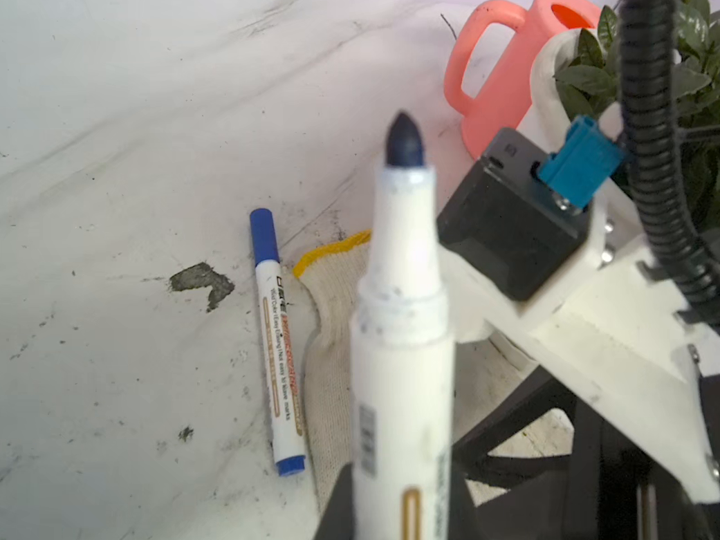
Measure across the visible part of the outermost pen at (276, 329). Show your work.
True size ≈ 13.7 cm
Opposite edges: (264, 208), (292, 473)
Size in pixels = sqrt((292 - 264)^2 + (473 - 208)^2) = 266 px
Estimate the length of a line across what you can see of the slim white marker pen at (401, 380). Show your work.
True size ≈ 1.2 cm
Opposite edges: (351, 380), (453, 380)
Size in pixels = 453 - 351 = 102 px
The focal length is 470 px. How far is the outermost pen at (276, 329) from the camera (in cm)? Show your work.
Depth = focal length * true size / size in pixels = 470 * 13.7 / 266 = 24.2 cm
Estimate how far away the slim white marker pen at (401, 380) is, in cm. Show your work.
Depth = focal length * true size / size in pixels = 470 * 1.2 / 102 = 5.5 cm
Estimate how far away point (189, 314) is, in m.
0.244
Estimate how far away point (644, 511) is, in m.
0.113
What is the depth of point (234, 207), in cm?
28.7
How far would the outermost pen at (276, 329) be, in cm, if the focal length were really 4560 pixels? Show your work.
Depth = focal length * true size / size in pixels = 4560 * 13.7 / 266 = 234.9 cm
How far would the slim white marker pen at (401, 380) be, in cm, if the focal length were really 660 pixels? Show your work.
Depth = focal length * true size / size in pixels = 660 * 1.2 / 102 = 7.8 cm
